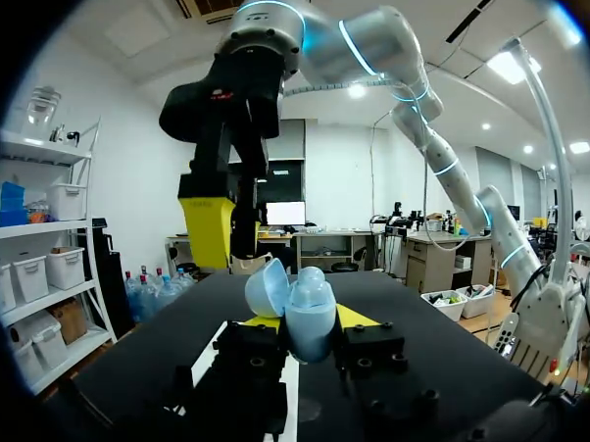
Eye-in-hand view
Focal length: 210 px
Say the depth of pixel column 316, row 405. Somewhere near 0.17 m.
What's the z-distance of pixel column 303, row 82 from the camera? Looks like 1.95 m.
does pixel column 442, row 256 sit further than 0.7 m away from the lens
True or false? true
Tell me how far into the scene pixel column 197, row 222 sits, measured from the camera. 0.09 m or so.
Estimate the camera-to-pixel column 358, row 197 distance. It's 2.94 m away.
